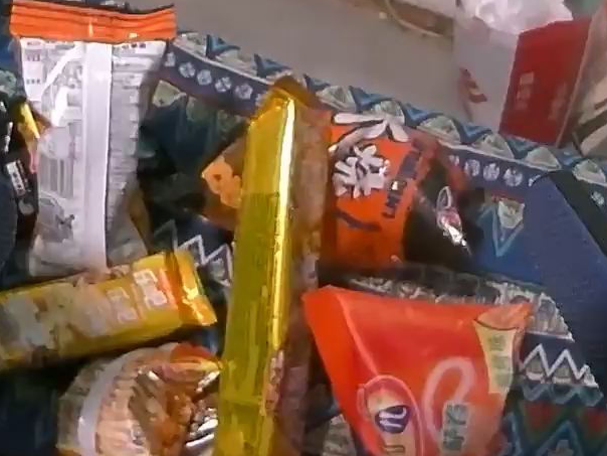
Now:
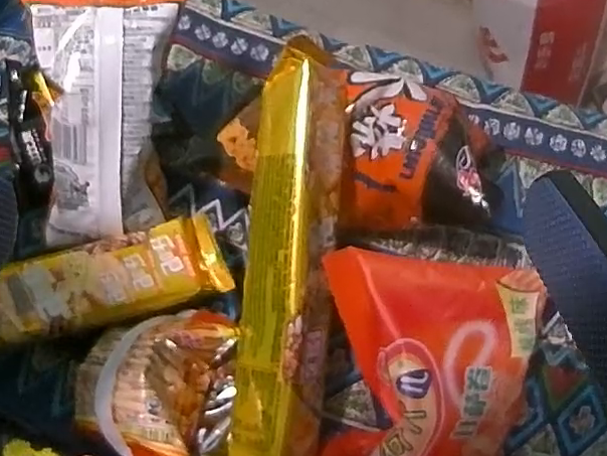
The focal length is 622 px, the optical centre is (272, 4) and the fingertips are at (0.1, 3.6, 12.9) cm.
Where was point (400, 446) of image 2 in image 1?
out of view
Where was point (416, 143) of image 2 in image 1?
[397, 183]
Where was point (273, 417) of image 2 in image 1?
[255, 449]
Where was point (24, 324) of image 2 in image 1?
[7, 353]
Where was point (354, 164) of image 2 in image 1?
[336, 203]
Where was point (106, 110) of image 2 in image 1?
[93, 144]
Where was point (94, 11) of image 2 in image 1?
[84, 47]
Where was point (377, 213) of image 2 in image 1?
[358, 252]
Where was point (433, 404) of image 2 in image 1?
[411, 439]
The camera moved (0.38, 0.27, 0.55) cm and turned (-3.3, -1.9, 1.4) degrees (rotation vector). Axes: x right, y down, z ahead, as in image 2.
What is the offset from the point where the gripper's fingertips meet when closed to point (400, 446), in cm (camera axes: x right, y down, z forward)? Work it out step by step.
In image 1: out of view, so can't triangulate
Estimated depth ≈ 20.1 cm
Right of the camera ≈ 5.2 cm
Down from the camera ≈ 17.9 cm
Offset = (right, down, depth) − fingertips = (5.2, 17.9, 20.1) − (0.1, 3.6, 12.9) = (5.1, 14.3, 7.2) cm
Would the fingertips close on that exact spot? no
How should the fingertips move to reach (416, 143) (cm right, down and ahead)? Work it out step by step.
In image 1: (397, 183)
Lens distortion: small
Without the rotation = (397, 183) rotated by (3.3, 1.9, -1.4) degrees = (421, 143)
Parallax in x = 421 − 416 = 5 px, too small to triangulate
Estimated depth ≈ 28.5 cm
Right of the camera ≈ 6.8 cm
Down from the camera ≈ 6.6 cm
Offset = (right, down, depth) − fingertips = (6.8, 6.6, 28.5) − (0.1, 3.6, 12.9) = (6.7, 3.0, 15.6) cm
Would the fingertips close on that exact spot? no
